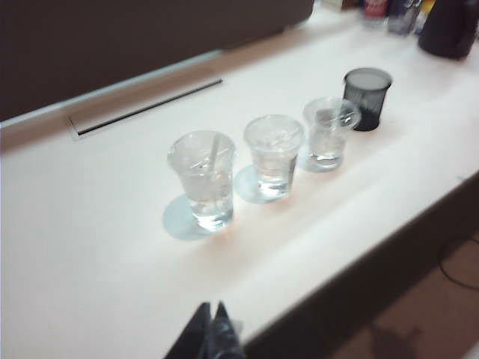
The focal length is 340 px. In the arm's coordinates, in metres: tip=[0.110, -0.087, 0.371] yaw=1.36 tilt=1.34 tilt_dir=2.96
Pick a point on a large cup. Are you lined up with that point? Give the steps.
Large cup: at (202, 156)
Going straight down, the gripper lands: below the image
Offset right in the image: about -0.074 m
Offset up in the image: about 0.328 m
Image right, in the arm's axes = (cos(yaw), sin(yaw)) = (cos(1.36), sin(1.36)) = (0.209, 0.978)
Image up, in the arm's axes = (-sin(yaw), cos(yaw)) = (-0.978, 0.209)
Move = offset right * image right + offset up * image up = -0.074 * (0.209, 0.978) + 0.328 * (-0.978, 0.209) = (-0.336, -0.004) m
New position = tip + move = (0.110, -0.087) + (-0.336, -0.004) = (-0.226, -0.091) m
Distance to move = sqrt((-0.336)^2 + (-0.004)^2) = 0.336 m
Lined up (within 0.02 m)? 0.336 >= 0.02, so no
